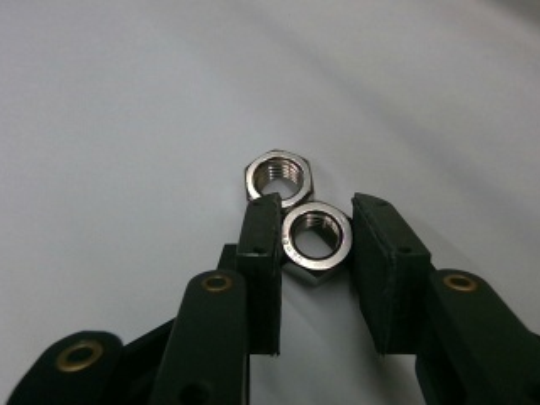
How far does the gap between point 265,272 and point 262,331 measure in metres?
0.01

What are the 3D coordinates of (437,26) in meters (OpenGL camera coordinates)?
(0.072, 0.075, -0.152)

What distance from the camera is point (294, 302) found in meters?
0.10

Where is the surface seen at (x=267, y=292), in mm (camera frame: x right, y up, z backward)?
(0, -17, -70)

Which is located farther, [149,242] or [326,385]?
[149,242]

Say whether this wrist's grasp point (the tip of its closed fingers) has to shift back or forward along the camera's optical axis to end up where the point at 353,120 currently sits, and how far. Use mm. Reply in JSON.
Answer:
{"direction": "forward", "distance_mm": 20}

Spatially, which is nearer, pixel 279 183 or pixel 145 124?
pixel 279 183

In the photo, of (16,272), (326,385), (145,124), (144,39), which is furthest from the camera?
(144,39)

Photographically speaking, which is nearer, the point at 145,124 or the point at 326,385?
the point at 326,385

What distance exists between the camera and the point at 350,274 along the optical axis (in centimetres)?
9.2

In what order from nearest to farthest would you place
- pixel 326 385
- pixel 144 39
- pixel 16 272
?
pixel 326 385, pixel 16 272, pixel 144 39

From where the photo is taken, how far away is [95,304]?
0.354 ft

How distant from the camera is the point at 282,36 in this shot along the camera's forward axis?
155 millimetres

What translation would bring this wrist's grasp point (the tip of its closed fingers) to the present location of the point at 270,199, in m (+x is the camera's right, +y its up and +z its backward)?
(-0.013, 0.007, 0.019)

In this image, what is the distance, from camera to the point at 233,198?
0.12 metres

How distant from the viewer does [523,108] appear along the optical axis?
12.9 cm

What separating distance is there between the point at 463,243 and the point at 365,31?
0.322ft

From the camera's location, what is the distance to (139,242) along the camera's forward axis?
4.56 inches

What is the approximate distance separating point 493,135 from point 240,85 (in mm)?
95

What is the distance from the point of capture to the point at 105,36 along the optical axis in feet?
0.53

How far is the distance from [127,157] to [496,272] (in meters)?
0.12

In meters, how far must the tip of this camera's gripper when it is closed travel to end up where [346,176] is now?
0.02

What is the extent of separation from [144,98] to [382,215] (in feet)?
0.35

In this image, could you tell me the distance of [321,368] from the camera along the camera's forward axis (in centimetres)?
9.5

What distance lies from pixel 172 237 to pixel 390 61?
0.351 feet

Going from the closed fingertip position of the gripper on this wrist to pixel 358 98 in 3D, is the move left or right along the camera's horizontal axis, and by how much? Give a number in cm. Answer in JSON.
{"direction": "right", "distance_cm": 2.0}

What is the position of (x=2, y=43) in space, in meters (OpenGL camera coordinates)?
(-0.117, 0.070, -0.165)
